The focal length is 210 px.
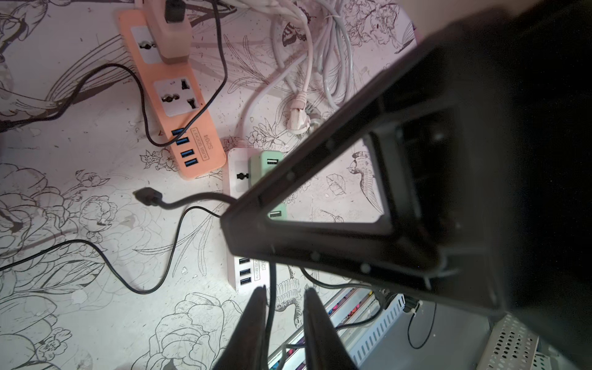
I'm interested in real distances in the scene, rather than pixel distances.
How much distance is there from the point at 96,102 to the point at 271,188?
0.783ft

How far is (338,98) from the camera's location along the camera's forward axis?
1.206ft

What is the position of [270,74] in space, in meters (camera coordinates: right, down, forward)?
(-0.023, -0.146, 0.303)

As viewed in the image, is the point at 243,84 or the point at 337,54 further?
the point at 337,54

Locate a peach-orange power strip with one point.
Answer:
(197, 168)

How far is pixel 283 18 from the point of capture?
319mm

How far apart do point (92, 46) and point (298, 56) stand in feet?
0.822

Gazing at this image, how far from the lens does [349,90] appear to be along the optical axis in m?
0.375

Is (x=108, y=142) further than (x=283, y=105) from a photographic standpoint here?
No

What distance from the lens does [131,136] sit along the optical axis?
0.712 ft

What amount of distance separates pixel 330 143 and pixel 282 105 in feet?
0.878

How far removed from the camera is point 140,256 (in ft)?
0.710

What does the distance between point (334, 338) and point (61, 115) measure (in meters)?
0.277

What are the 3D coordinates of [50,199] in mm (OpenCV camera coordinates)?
(-212, 15, 186)

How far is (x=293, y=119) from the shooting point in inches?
11.29

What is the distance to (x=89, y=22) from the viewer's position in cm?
20.5

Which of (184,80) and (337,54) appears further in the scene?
(337,54)

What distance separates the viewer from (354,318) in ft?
1.179
